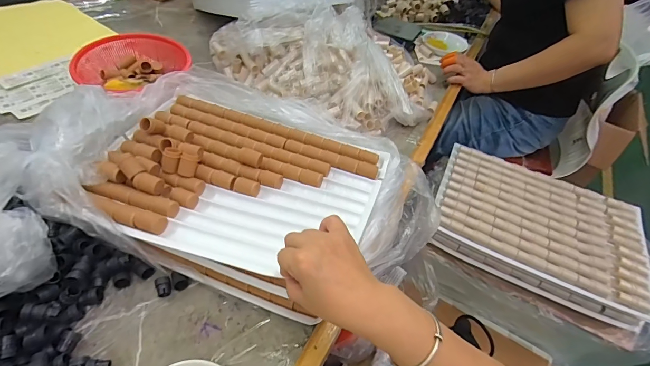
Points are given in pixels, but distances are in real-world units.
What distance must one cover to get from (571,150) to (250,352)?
1131 mm

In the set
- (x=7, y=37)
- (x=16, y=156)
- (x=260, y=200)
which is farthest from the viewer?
(x=7, y=37)

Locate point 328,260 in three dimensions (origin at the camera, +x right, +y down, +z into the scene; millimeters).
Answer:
(3, 73, 319)

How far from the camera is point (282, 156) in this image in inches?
22.50

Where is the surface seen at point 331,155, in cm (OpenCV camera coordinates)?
(1.1, -4.7, 58.2)

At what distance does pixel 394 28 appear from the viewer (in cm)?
106.5

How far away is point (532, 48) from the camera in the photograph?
865 millimetres

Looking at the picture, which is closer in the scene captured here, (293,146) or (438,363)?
(438,363)

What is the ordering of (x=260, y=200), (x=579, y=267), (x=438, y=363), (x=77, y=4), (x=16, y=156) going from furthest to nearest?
(x=77, y=4) > (x=579, y=267) > (x=260, y=200) > (x=16, y=156) > (x=438, y=363)

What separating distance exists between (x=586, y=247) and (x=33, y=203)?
0.99m

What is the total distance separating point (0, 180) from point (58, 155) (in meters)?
0.07

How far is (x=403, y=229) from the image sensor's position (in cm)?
54.8

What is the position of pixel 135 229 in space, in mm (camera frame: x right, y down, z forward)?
(-246, 60, 436)

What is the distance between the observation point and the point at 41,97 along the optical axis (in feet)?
2.40

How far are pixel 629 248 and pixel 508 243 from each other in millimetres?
279

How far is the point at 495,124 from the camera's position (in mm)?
956

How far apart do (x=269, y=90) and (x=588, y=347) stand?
2.974ft

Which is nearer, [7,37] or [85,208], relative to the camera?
[85,208]

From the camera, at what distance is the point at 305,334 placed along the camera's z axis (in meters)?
0.46

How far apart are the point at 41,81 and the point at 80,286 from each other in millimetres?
583

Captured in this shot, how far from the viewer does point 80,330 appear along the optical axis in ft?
1.41

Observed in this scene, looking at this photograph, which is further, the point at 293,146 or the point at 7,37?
the point at 7,37

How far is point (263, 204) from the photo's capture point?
52.0 centimetres
